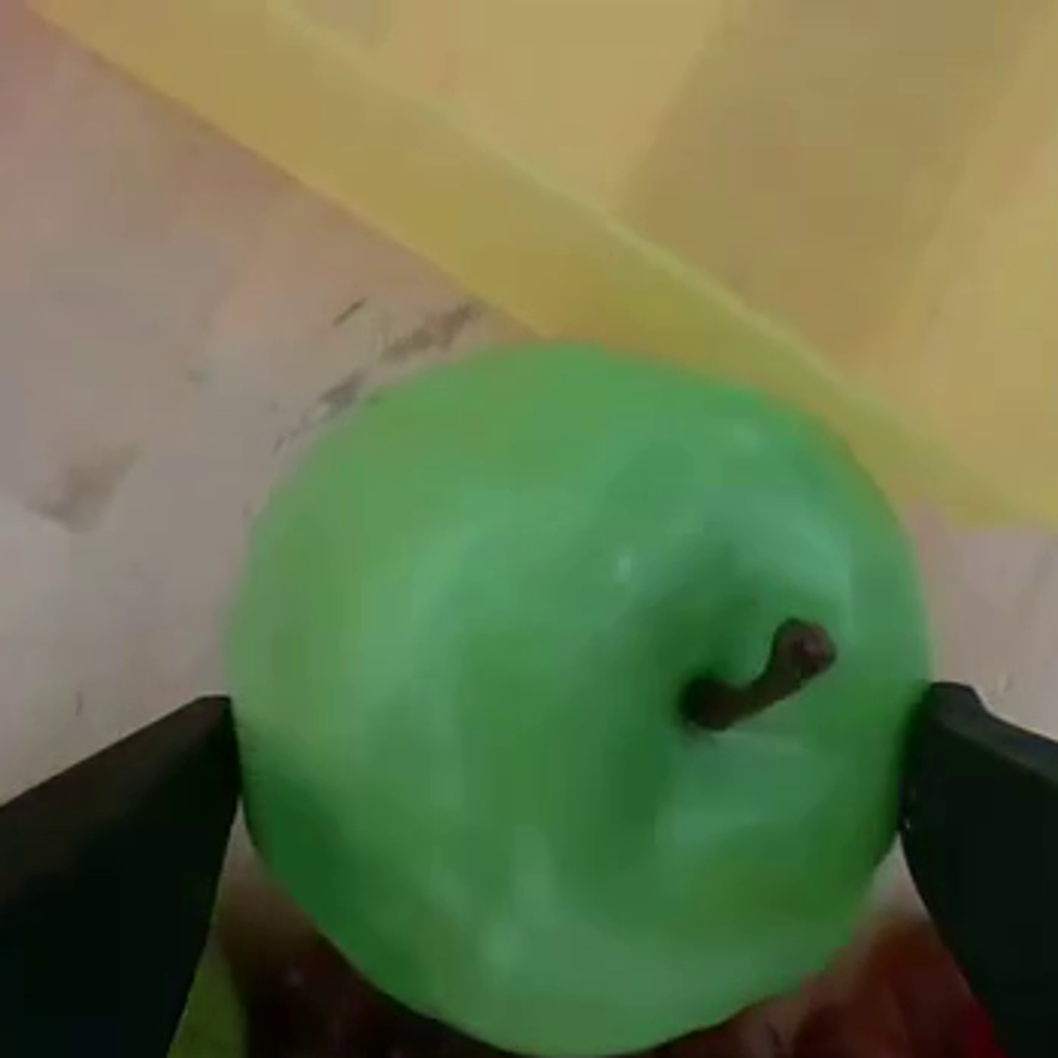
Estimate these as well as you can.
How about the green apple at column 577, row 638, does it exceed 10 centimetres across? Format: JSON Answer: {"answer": false}
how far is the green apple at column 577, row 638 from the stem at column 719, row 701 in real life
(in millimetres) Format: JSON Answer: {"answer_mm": 14}
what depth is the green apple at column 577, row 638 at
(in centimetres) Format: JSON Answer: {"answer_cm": 7.8}
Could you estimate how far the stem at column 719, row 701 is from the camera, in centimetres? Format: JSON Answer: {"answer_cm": 8.2}
